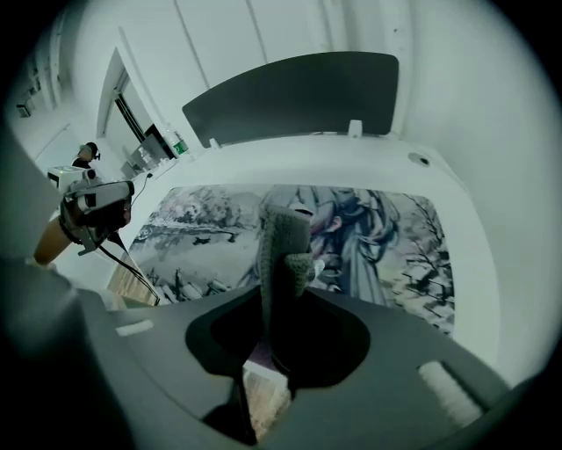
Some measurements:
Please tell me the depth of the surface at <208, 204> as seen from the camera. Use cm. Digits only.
30.9
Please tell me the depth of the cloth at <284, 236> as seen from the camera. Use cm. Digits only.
7.6
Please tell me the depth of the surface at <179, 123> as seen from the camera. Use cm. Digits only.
58.1
